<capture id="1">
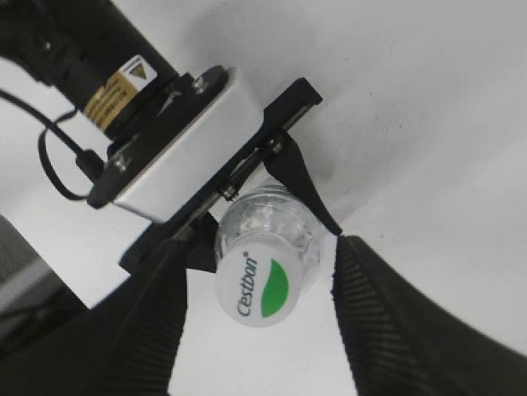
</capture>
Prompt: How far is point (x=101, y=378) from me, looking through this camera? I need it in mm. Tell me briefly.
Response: Maybe 62 mm.

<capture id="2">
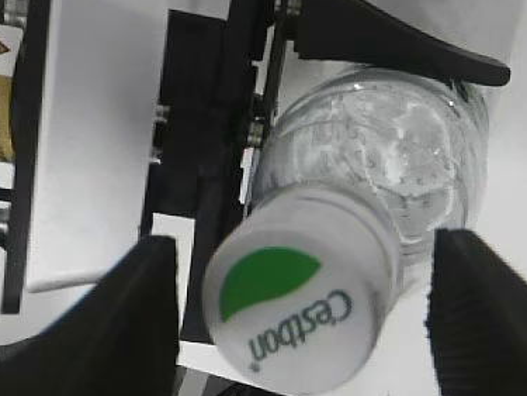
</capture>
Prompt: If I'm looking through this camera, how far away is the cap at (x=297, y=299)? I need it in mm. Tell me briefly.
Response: Somewhere near 126 mm.

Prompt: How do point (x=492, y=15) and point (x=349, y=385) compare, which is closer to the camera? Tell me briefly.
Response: point (x=492, y=15)

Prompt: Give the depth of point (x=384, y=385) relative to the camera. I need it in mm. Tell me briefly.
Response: Close to 349 mm.

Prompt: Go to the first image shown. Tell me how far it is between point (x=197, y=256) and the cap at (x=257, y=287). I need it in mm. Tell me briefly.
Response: Close to 108 mm.

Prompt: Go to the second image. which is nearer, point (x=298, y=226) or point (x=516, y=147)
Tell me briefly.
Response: That would be point (x=298, y=226).

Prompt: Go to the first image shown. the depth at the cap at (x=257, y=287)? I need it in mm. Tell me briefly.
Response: It's about 164 mm away.

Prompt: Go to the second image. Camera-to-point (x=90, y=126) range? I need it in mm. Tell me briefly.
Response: 155 mm.

